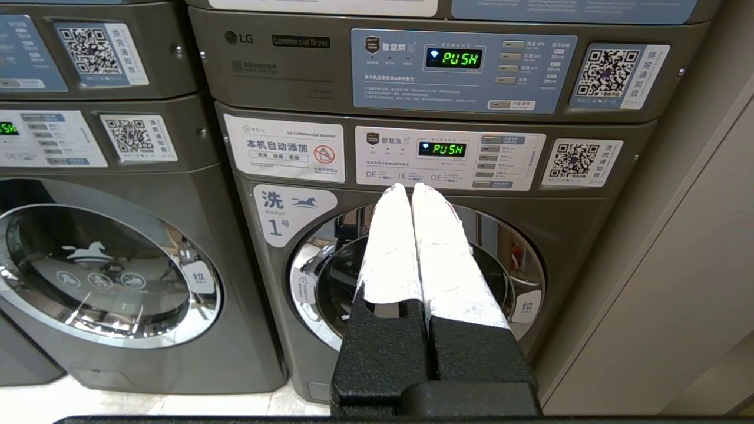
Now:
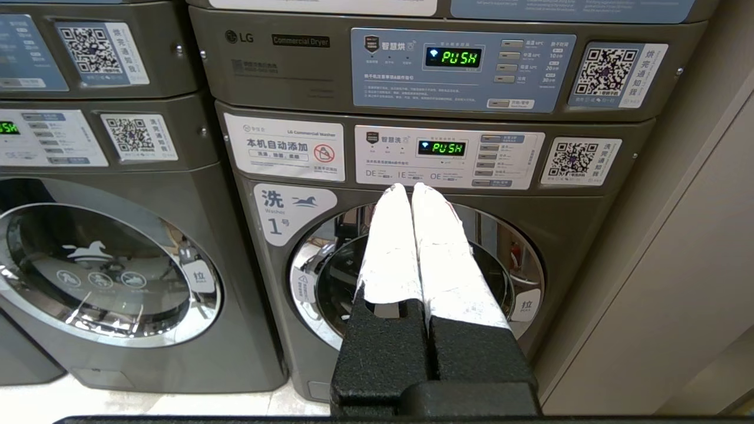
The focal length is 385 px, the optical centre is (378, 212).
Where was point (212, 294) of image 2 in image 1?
[212, 295]
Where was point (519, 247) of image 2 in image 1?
[520, 248]
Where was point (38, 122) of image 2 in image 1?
[37, 123]
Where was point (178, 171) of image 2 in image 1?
[178, 172]
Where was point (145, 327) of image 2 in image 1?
[144, 327]
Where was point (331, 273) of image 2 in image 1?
[332, 274]
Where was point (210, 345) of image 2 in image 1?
[210, 346]
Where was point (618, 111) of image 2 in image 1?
[619, 112]
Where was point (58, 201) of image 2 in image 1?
[57, 202]
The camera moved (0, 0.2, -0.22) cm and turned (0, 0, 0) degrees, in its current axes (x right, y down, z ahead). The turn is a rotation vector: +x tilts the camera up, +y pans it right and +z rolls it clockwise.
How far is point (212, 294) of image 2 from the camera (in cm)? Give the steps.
Match in image 1: (212, 295)
Lens distortion: small
Corrected for the turn = (212, 295) rotated by (0, 0, 0) degrees = (212, 295)
Parallax in y = 295 - 294 = 1 px, too small to triangulate
Depth ≈ 88.9 cm
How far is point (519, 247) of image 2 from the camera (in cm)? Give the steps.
Match in image 1: (520, 248)
Lens distortion: small
Corrected for the turn = (520, 248) rotated by (0, 0, 0) degrees = (520, 248)
Parallax in x = 520 - 519 = 1 px, too small to triangulate
Depth ≈ 71.5 cm
